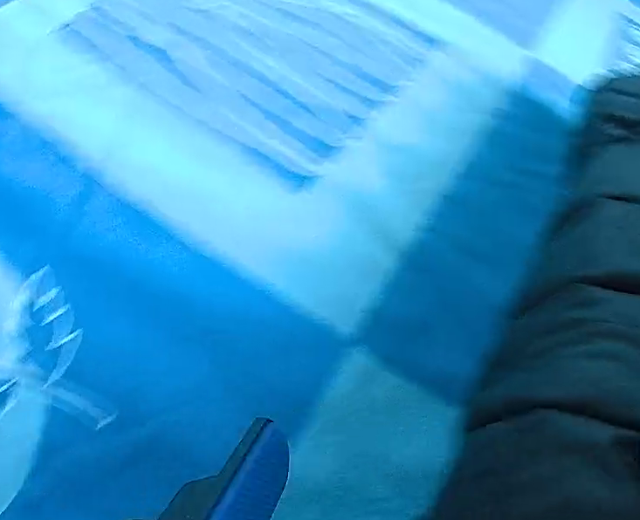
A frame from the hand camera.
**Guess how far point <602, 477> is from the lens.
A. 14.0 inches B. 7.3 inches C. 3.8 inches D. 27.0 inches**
C

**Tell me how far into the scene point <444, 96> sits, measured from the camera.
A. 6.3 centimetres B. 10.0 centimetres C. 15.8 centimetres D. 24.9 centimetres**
D

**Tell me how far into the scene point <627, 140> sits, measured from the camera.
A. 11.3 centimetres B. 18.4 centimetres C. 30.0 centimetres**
B

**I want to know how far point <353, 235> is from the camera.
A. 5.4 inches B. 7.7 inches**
B

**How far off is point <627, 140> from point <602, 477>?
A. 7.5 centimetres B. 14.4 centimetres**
B

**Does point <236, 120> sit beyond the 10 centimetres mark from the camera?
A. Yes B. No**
A

